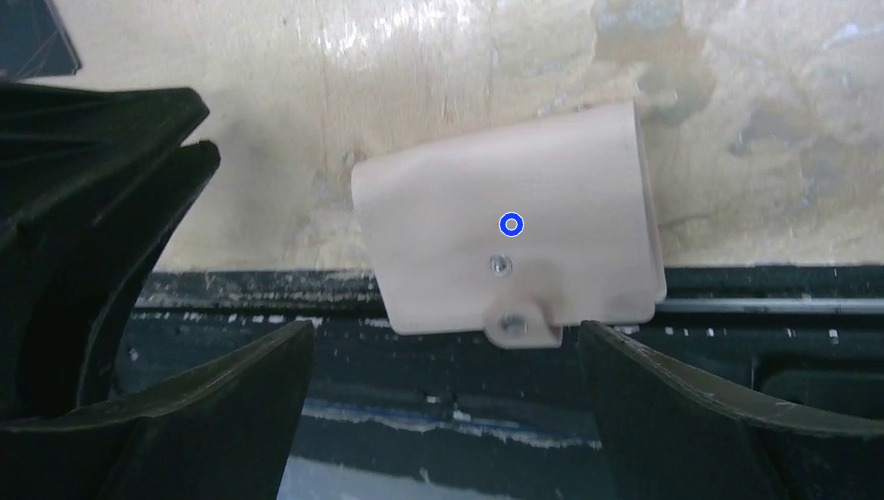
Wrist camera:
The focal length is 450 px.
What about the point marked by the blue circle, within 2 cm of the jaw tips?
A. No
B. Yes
A. No
